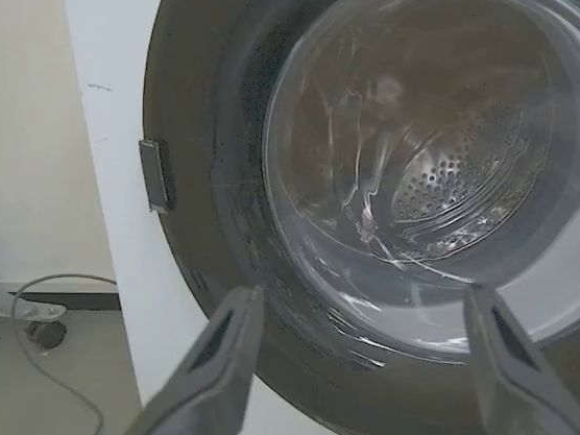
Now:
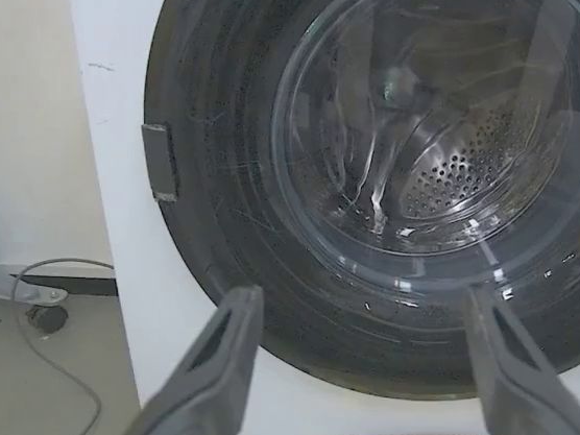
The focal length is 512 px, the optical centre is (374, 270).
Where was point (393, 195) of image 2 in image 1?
[384, 201]
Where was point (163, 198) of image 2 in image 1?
[159, 212]
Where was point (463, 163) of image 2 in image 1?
[452, 168]
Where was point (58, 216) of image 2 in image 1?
[55, 232]
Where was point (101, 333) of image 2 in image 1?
[102, 346]
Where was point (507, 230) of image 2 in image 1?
[499, 231]
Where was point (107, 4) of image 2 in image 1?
[102, 26]
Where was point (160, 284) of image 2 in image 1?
[160, 294]
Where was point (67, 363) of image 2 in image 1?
[67, 377]
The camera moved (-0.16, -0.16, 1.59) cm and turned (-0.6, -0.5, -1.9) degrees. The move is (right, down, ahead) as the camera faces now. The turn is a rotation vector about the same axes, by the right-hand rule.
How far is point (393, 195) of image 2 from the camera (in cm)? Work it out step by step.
Same point in image 1: (384, 201)
Lens distortion: small
Without the rotation = (384, 201) rotated by (0.6, 0.5, 1.9) degrees = (391, 196)
Parallax in x = 391 - 393 = -2 px, too small to triangulate
Depth by eye ≈ 51.8 cm
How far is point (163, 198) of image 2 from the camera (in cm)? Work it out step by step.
Same point in image 1: (159, 212)
Lens distortion: small
Without the rotation = (159, 212) rotated by (0.6, 0.5, 1.9) degrees = (166, 200)
Parallax in x = 166 - 163 = 3 px, too small to triangulate
Depth by eye ≈ 42.8 cm
